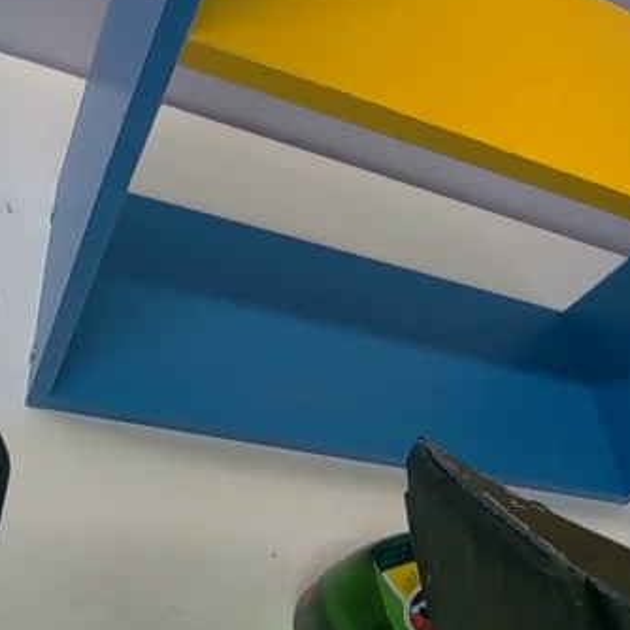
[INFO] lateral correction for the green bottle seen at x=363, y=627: 7.4 centimeters right
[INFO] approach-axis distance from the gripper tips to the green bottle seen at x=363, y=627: 6.2 centimeters
